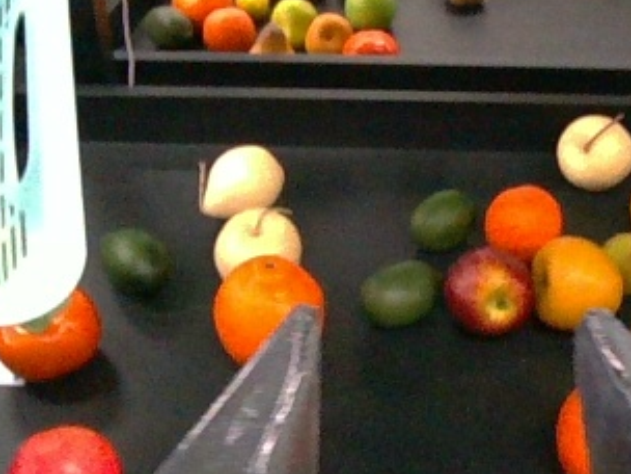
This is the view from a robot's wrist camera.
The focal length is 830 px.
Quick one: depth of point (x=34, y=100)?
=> 41 cm.
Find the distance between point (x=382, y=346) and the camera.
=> 76 cm.
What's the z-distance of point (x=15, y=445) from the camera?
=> 71 cm.
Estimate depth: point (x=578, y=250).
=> 75 cm.
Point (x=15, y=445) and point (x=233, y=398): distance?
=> 68 cm.
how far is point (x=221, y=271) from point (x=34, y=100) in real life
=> 42 cm.
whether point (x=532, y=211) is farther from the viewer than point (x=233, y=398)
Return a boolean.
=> True
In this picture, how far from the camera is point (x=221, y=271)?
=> 81 cm.
